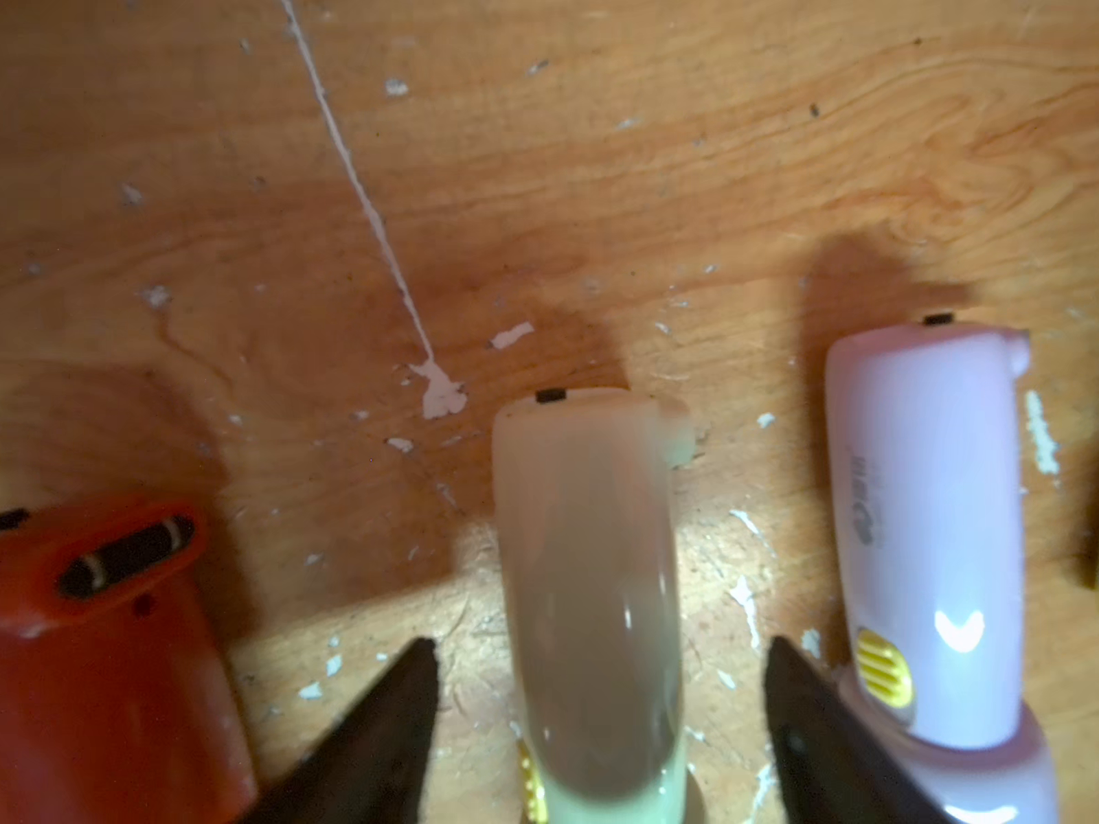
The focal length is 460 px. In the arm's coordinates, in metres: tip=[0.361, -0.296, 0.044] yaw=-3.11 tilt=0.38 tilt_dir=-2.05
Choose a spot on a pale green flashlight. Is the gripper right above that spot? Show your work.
Pale green flashlight: pixel (583, 557)
Going straight down, the gripper lands at: (598, 659)
Offset right in the picture: about -0.004 m
Offset up in the picture: about 0.026 m
Picture right, in the arm's axes = (cos(yaw), sin(yaw)) = (cos(-3.11), sin(-3.11)) = (-1.000, -0.032)
Picture up, in the arm's axes = (-sin(yaw), cos(yaw)) = (0.032, -1.000)
Move = offset right * picture right + offset up * picture up = -0.004 * (-1.000, -0.032) + 0.026 * (0.032, -1.000) = (0.005, -0.026) m
New position = tip + move = (0.361, -0.296) + (0.005, -0.026) = (0.366, -0.322) m
Distance to move = sqrt(0.005^2 + (-0.026)^2) = 0.026 m
Lined up (within 0.02 m)? 0.026 >= 0.02, so no
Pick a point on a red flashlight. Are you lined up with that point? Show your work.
Red flashlight: pixel (73, 643)
Going straight down, the gripper lands at: (598, 659)
Offset right in the picture: about -0.084 m
Offset up in the picture: about 0.018 m
Picture right, in the arm's axes = (cos(yaw), sin(yaw)) = (cos(-3.11), sin(-3.11)) = (-1.000, -0.032)
Picture up, in the arm's axes = (-sin(yaw), cos(yaw)) = (0.032, -1.000)
Move = offset right * picture right + offset up * picture up = -0.084 * (-1.000, -0.032) + 0.018 * (0.032, -1.000) = (0.085, -0.015) m
New position = tip + move = (0.361, -0.296) + (0.085, -0.015) = (0.446, -0.311) m
Distance to move = sqrt(0.085^2 + (-0.015)^2) = 0.086 m
Lined up (within 0.02 m)? 0.086 >= 0.02, so no
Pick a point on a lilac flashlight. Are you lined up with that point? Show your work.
Lilac flashlight: pixel (928, 535)
Going straight down, the gripper lands at: (598, 659)
Offset right in the picture: about 0.072 m
Offset up in the picture: about 0.022 m
Picture right, in the arm's axes = (cos(yaw), sin(yaw)) = (cos(-3.11), sin(-3.11)) = (-1.000, -0.032)
Picture up, in the arm's axes = (-sin(yaw), cos(yaw)) = (0.032, -1.000)
Move = offset right * picture right + offset up * picture up = 0.072 * (-1.000, -0.032) + 0.022 * (0.032, -1.000) = (-0.071, -0.024) m
New position = tip + move = (0.361, -0.296) + (-0.071, -0.024) = (0.290, -0.320) m
Distance to move = sqrt((-0.071)^2 + (-0.024)^2) = 0.075 m
Lined up (within 0.02 m)? 0.075 >= 0.02, so no
